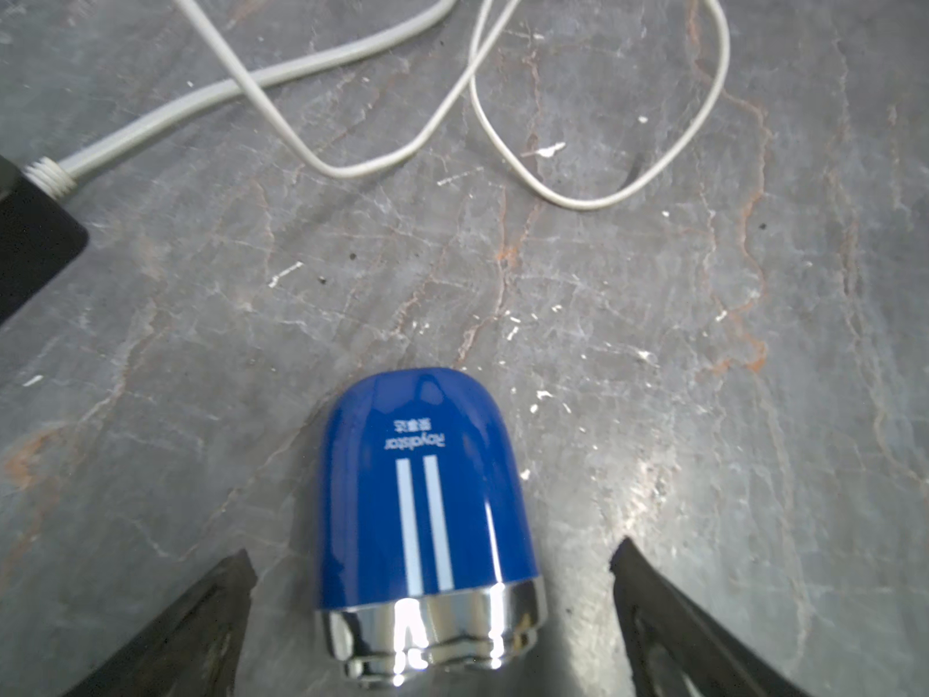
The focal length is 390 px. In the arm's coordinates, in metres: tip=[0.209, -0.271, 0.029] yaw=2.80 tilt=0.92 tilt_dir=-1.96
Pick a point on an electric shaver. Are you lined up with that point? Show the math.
Electric shaver: at (427, 512)
Spot straight below the gripper: (428, 572)
Error right in the picture: about -0.001 m
Error up in the picture: about 0.012 m
Picture right, in the arm's axes = (cos(yaw), sin(yaw)) = (cos(2.80), sin(2.80)) = (-0.942, 0.335)
Picture up, in the arm's axes = (-sin(yaw), cos(yaw)) = (-0.335, -0.942)
Move = error right * picture right + error up * picture up = -0.001 * (-0.942, 0.335) + 0.012 * (-0.335, -0.942) = (-0.003, -0.012) m
New position = tip + move = (0.209, -0.271) + (-0.003, -0.012) = (0.206, -0.283) m
Length of the move = sqrt((-0.003)^2 + (-0.012)^2) = 0.012 m
Lined up (within 0.02 m)? 0.012 < 0.02, so yes
